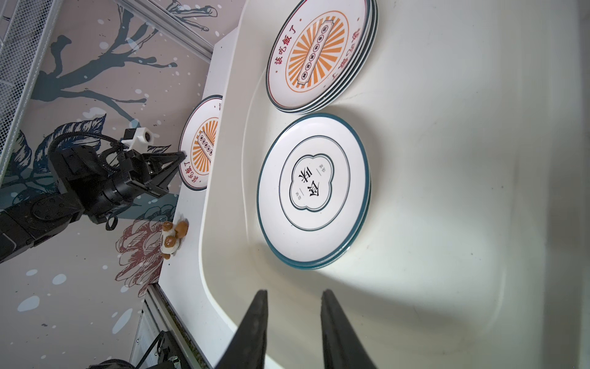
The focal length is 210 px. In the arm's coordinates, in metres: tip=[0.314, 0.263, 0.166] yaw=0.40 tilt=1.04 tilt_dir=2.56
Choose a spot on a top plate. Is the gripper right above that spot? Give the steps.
Top plate: at (322, 31)
Where the gripper would land: (396, 277)
Gap right in the image ≈ -0.041 m
Gap up in the image ≈ 0.303 m
Image right, in the arm's axes = (cos(yaw), sin(yaw)) = (cos(0.40), sin(0.40)) = (0.921, 0.389)
Image up, in the arm's axes = (-sin(yaw), cos(yaw)) = (-0.389, 0.921)
Move = gap right × image right + gap up × image up = -0.041 × (0.921, 0.389) + 0.303 × (-0.389, 0.921) = (-0.156, 0.263) m
Target = tip + move = (0.314, 0.263) + (-0.156, 0.263) = (0.158, 0.526) m
Distance to move = √((-0.156)² + 0.263²) = 0.306 m
Lined up (within 0.02 m)? 0.306 ≥ 0.02, so no
